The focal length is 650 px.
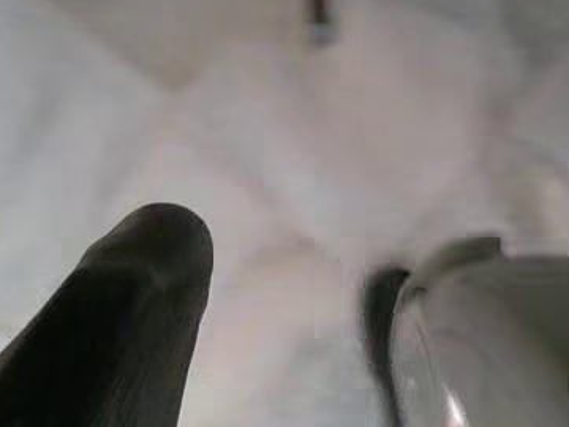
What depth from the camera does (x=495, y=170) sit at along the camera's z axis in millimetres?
590

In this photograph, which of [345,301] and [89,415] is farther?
[345,301]

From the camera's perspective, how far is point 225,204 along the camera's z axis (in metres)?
0.60

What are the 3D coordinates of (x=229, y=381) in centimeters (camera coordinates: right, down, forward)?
(-4.8, 15.3, 59.8)

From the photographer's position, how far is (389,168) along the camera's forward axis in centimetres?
59.3

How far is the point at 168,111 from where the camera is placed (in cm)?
62.4

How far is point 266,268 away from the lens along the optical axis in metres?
0.60

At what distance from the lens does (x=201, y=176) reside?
2.004 feet

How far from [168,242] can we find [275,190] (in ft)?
1.67

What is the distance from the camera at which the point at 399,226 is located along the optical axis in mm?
590

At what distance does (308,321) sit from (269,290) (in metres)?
0.05

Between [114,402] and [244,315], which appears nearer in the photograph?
[114,402]

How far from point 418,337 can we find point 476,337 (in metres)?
0.07

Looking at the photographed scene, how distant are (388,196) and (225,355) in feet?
0.68

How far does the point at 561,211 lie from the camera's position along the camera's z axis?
586mm

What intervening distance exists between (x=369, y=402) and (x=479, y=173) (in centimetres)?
23.6

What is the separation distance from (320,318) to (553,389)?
454 mm

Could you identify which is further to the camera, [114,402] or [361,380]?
[361,380]

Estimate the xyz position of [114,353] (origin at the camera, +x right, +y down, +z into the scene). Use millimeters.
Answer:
(-17, 14, 68)

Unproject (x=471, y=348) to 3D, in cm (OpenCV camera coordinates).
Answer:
(5.8, 4.2, 19.4)

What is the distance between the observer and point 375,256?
590mm
